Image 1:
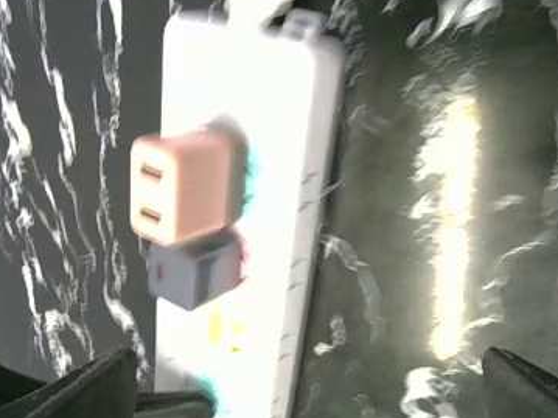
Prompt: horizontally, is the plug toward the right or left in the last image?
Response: Left.

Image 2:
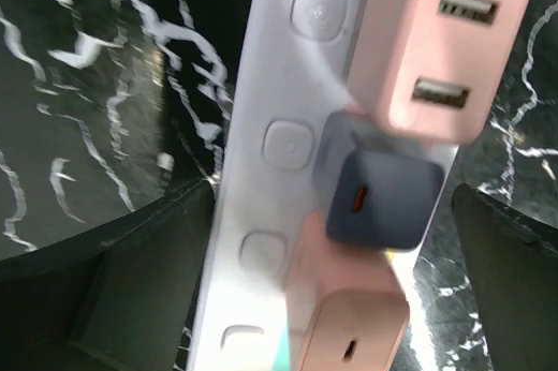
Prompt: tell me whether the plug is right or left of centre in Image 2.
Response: Right.

